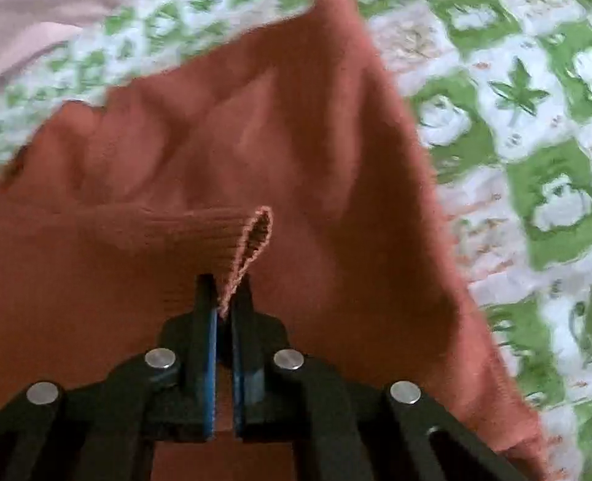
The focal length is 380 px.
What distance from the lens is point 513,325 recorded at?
117 mm

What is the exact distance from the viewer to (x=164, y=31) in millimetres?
260

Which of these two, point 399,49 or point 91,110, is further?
point 91,110

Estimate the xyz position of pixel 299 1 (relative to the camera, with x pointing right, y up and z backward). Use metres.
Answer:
(0.008, 0.150, -0.207)

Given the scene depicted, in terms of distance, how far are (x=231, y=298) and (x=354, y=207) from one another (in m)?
0.064

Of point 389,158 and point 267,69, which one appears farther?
point 267,69

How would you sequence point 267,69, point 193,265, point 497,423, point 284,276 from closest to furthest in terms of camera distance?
point 497,423 → point 193,265 → point 284,276 → point 267,69

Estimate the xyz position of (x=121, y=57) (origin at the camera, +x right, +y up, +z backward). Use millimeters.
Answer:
(-145, 156, -270)

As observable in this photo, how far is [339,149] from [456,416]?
0.357 ft

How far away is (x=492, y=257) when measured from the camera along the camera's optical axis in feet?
0.421

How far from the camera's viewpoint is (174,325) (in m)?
0.095

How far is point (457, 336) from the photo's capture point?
111 mm

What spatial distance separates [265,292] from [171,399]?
0.085 meters

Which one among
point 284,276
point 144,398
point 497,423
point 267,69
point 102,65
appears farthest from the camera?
point 102,65

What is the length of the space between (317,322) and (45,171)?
0.216 m

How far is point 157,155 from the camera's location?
0.206 m

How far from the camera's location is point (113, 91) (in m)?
0.225

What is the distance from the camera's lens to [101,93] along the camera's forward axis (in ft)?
0.868

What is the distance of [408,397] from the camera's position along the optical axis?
75 mm

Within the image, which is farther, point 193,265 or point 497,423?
point 193,265

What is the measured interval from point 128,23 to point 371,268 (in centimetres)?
29.4

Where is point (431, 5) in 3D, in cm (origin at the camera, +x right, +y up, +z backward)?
(7.6, 11.5, -15.8)

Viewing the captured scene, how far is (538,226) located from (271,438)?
0.385 feet
